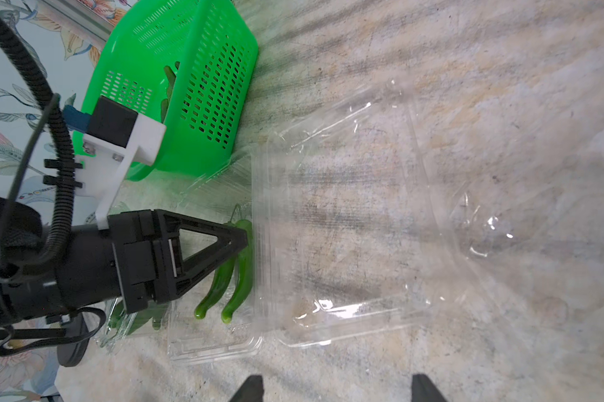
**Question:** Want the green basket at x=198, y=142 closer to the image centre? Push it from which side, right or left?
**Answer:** left

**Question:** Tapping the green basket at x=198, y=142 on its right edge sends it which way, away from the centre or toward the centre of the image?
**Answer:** away from the centre

